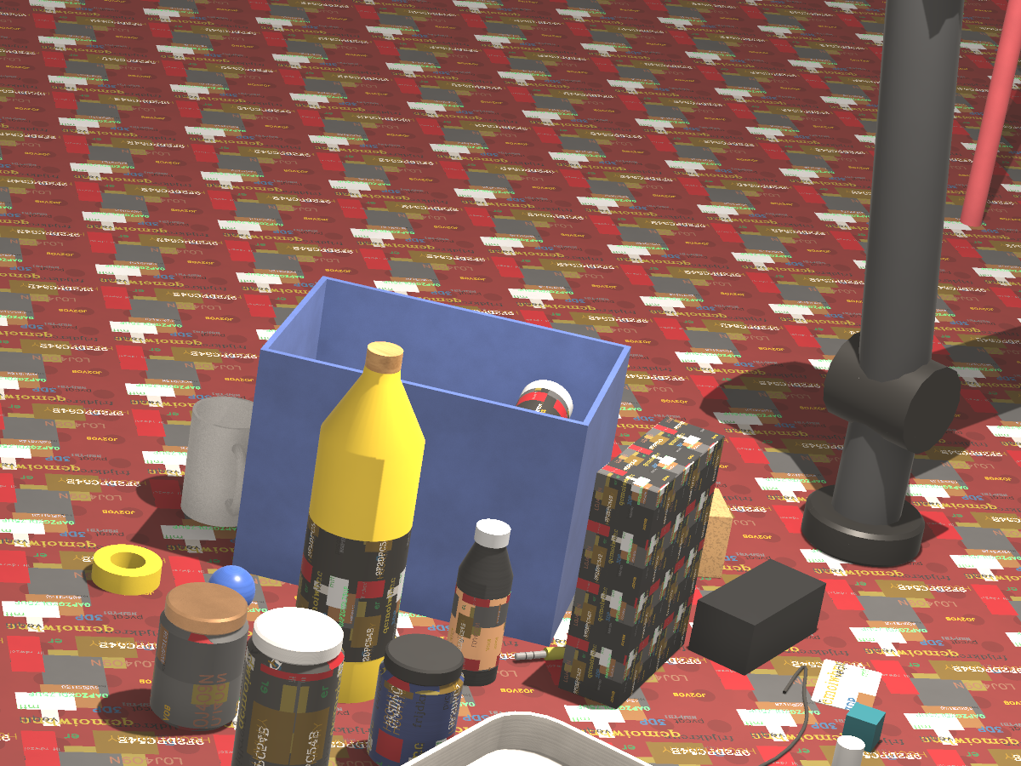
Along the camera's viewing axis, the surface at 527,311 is 11.7 feet out.
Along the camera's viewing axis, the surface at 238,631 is 8.5 feet out.
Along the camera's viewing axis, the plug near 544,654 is 9.2 feet out.
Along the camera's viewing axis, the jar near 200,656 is 8.4 feet out.
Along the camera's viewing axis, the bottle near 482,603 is 8.9 feet out.
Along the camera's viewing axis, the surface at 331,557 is 8.6 feet out.
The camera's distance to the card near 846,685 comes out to 9.3 feet.
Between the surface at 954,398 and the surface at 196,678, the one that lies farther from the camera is the surface at 954,398.
